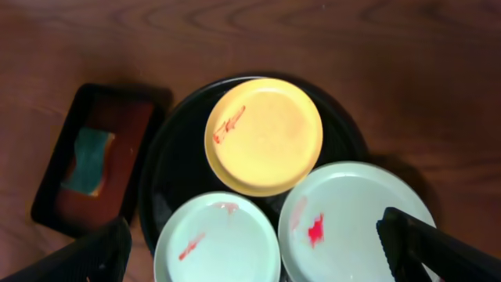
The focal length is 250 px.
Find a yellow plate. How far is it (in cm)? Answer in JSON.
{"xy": [263, 128], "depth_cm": 41.4}
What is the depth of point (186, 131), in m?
0.451
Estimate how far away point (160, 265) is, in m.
0.377
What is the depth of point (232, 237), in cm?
37.8
